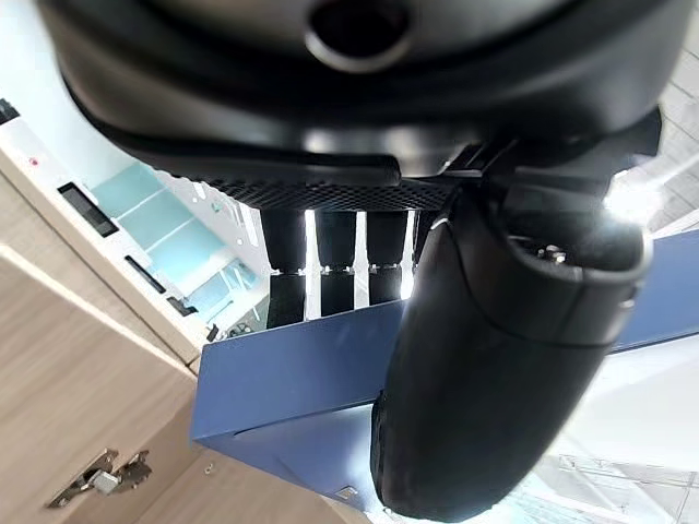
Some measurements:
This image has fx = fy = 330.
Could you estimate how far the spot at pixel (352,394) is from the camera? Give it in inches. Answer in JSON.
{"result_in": 4.1}

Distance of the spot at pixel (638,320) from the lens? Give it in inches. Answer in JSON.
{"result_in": 4.8}

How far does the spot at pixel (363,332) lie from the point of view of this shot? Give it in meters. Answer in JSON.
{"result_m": 0.115}

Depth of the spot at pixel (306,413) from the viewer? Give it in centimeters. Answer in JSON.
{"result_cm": 10.4}

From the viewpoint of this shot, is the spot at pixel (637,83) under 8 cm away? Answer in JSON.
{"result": true}

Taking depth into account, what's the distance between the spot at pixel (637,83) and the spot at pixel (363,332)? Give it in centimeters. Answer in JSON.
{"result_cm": 9.2}

